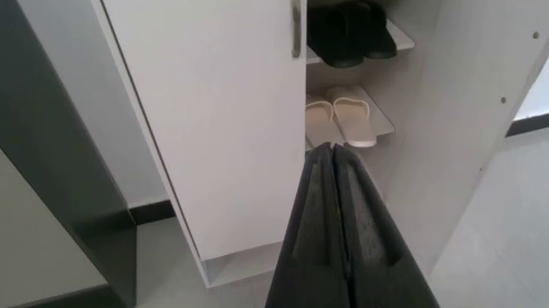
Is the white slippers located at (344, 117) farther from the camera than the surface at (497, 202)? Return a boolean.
false
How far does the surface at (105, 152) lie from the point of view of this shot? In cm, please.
101.9 cm or so.
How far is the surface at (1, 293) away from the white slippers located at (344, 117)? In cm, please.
That's roughly 88.4 cm.
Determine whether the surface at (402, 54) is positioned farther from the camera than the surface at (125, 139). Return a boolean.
false
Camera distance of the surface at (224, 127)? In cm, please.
It's about 67.0 cm away.
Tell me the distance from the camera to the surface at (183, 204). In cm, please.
Its depth is about 77.9 cm.
